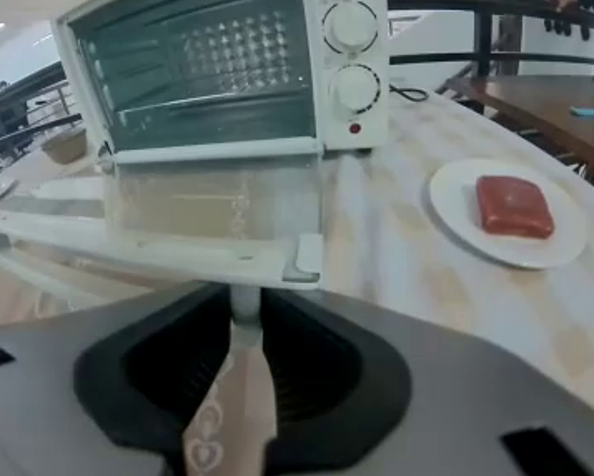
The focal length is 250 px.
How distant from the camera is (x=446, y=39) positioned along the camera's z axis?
5.596 feet

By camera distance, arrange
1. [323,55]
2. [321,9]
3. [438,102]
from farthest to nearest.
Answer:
[438,102] → [323,55] → [321,9]

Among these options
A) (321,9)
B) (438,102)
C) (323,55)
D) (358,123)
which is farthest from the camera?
(438,102)

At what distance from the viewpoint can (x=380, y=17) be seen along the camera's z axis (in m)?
0.172

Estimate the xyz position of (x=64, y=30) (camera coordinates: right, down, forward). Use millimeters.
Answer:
(-303, -250, 162)

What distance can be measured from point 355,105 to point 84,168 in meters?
0.492

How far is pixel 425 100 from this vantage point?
0.443 meters

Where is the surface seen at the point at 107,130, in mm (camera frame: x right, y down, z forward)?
(-288, -148, 288)

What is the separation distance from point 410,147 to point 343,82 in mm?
145

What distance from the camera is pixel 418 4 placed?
52.9 cm

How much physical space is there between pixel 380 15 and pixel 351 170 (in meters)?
0.169

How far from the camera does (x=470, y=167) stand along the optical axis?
25.2 centimetres

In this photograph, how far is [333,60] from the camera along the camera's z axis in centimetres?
20.4

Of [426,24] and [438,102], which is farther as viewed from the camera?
[426,24]

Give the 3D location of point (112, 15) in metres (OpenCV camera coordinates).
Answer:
(-0.236, -0.273, 0.181)

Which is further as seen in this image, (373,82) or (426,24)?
(426,24)

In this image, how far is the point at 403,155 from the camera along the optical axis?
0.981 feet

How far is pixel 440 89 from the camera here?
6.636 feet

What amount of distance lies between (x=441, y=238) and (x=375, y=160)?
0.135 meters

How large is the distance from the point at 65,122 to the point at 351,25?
116.7cm

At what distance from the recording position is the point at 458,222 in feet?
0.665

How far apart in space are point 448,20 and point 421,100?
7.492ft
